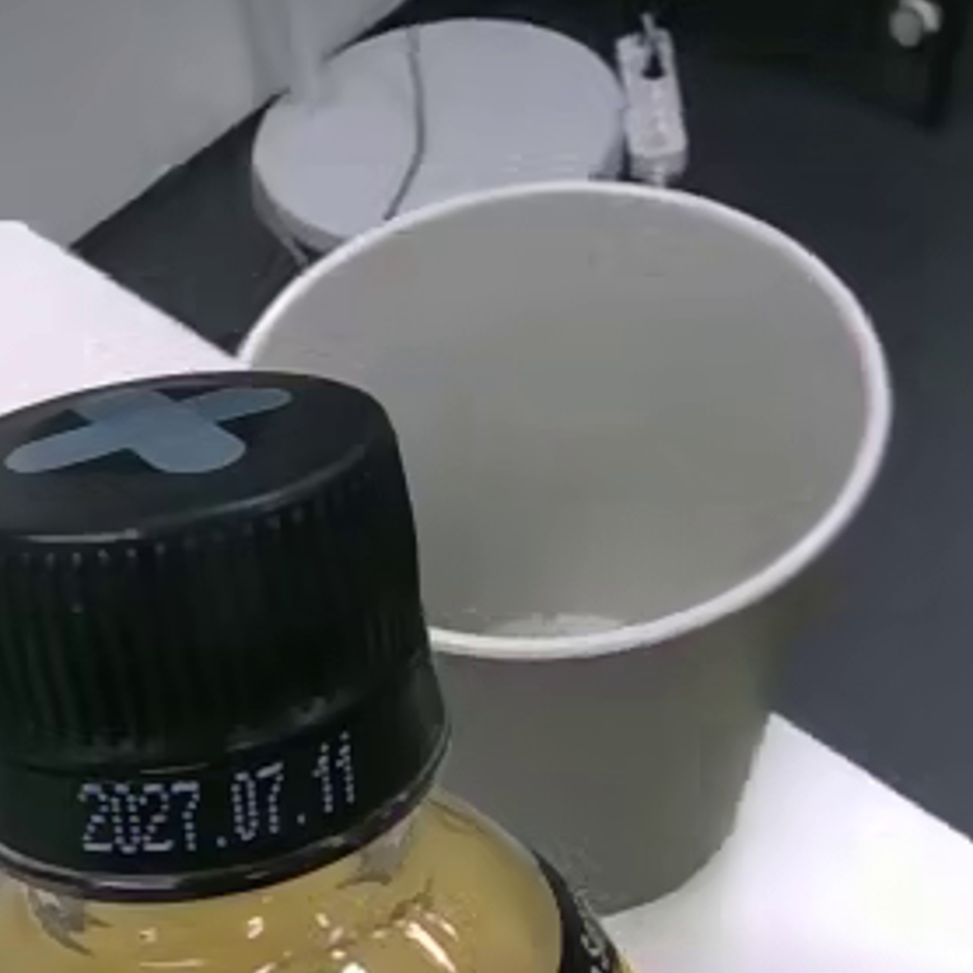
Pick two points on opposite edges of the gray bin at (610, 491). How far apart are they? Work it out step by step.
Actual size ~ 22.2 cm
Opposite edges: (484, 195), (758, 751)
Size in pixels = sqrt((758 - 484)**2 + (751 - 195)**2) = 620 px
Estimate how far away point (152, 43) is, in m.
1.987
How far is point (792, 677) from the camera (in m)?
1.412
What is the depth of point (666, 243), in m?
0.488
